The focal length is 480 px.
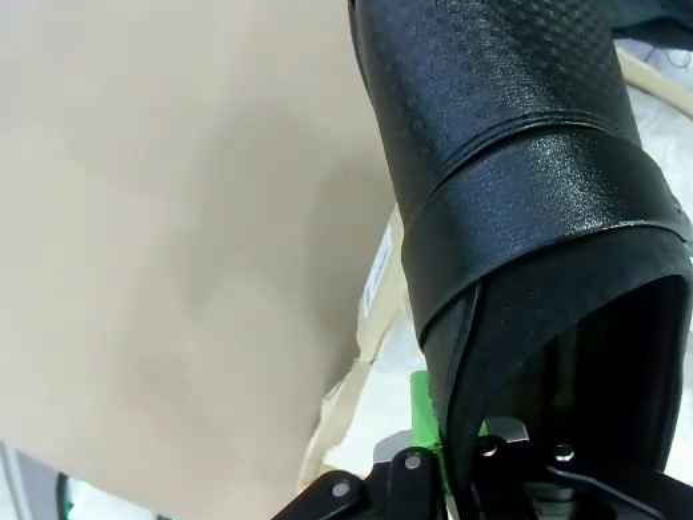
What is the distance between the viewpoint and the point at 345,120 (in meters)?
0.34

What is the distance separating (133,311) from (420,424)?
0.35 meters

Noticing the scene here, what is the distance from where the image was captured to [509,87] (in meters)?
0.10

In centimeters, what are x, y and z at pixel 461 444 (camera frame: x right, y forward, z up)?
(2.4, 9.6, -3.9)

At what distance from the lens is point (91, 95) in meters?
0.35

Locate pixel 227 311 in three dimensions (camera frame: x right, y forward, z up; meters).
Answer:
(-0.101, 0.401, -0.043)

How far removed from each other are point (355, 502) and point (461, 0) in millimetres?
117

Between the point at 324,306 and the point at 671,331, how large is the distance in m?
0.31

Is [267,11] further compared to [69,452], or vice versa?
[69,452]

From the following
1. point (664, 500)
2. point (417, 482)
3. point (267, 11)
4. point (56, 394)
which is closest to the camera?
point (664, 500)

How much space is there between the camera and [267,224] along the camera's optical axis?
1.228 feet

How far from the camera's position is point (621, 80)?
10.8 cm

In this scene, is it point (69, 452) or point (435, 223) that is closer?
point (435, 223)

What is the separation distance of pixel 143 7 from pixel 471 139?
0.34m

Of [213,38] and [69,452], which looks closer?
[213,38]

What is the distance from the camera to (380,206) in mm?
362

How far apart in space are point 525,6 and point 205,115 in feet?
0.97

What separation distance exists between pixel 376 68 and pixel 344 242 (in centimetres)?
25.8

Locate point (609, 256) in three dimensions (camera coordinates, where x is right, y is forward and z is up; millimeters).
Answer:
(48, 80, 1)

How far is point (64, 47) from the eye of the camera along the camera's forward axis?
0.34 meters

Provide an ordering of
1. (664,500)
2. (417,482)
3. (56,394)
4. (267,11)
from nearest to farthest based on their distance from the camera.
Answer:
1. (664,500)
2. (417,482)
3. (267,11)
4. (56,394)

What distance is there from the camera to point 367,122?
34.3cm

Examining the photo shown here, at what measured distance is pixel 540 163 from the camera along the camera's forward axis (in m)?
0.09
